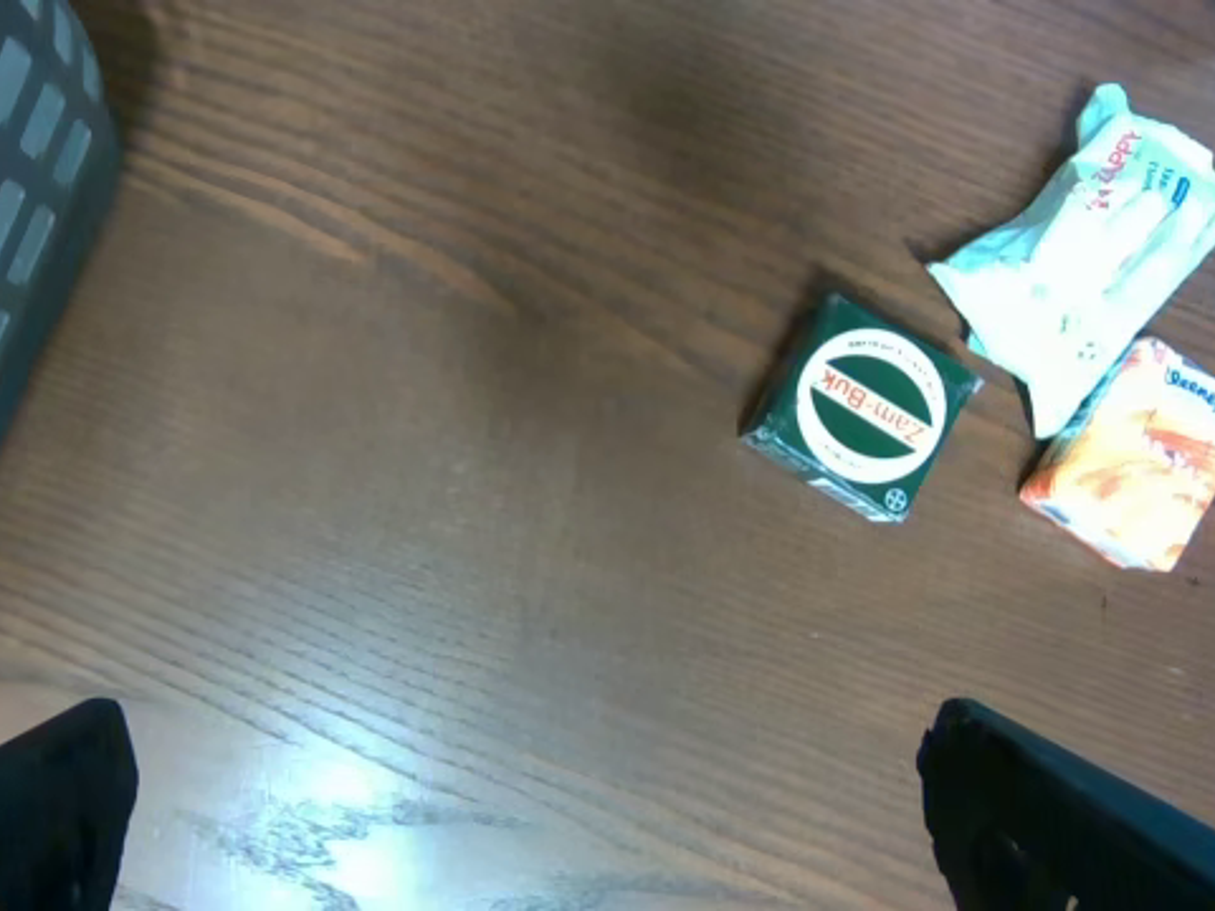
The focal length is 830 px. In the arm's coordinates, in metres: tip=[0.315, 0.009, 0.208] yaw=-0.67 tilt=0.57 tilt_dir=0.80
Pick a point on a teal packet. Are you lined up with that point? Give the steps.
Teal packet: at (854, 418)
Going straight down, the gripper lands at: (481, 608)
Gap right in the image ≈ 0.133 m
Gap up in the image ≈ 0.070 m
Image right, in the arm's axes = (cos(yaw), sin(yaw)) = (cos(-0.67), sin(-0.67)) = (0.784, -0.621)
Image up, in the arm's axes = (-sin(yaw), cos(yaw)) = (0.621, 0.784)
Move = gap right × image right + gap up × image up = 0.133 × (0.784, -0.621) + 0.070 × (0.621, 0.784) = (0.148, -0.028) m
New position = tip + move = (0.315, 0.009) + (0.148, -0.028) = (0.463, -0.019) m
Length of the move = √(0.148² + (-0.028)²) = 0.151 m
Lined up (within 0.02 m)? 0.151 ≥ 0.02, so no
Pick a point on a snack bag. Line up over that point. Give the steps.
Snack bag: at (1056, 287)
Going straight down, the gripper lands at: (481, 608)
Gap right in the image ≈ 0.211 m
Gap up in the image ≈ 0.120 m
Image right, in the arm's axes = (cos(yaw), sin(yaw)) = (cos(-0.67), sin(-0.67)) = (0.784, -0.621)
Image up, in the arm's axes = (-sin(yaw), cos(yaw)) = (0.621, 0.784)
Move = gap right × image right + gap up × image up = 0.211 × (0.784, -0.621) + 0.120 × (0.621, 0.784) = (0.240, -0.037) m
New position = tip + move = (0.315, 0.009) + (0.240, -0.037) = (0.555, -0.028) m
Length of the move = √(0.240² + (-0.037)²) = 0.243 m
Lined up before the move (within 0.02 m)? 0.243 ≥ 0.02, so no
